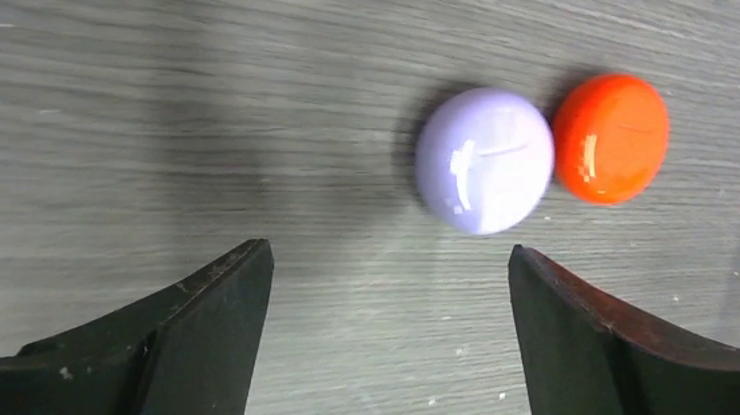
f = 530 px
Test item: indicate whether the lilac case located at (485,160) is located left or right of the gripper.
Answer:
right
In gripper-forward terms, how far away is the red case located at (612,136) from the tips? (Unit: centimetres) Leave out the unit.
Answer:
5.2
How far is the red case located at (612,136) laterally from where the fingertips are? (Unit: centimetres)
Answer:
7.9 to the right
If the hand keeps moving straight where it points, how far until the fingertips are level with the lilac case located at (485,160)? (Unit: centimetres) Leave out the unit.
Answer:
3.2
